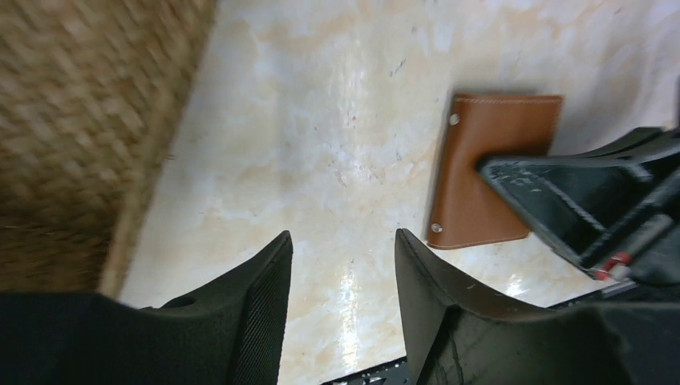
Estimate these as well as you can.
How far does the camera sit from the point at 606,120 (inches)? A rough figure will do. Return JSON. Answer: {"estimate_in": 11}
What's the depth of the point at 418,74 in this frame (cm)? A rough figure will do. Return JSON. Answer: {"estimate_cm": 20}
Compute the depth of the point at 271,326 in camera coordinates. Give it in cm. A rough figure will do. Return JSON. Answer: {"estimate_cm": 10}
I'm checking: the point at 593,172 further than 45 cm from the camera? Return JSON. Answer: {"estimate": false}
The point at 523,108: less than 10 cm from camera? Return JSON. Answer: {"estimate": false}
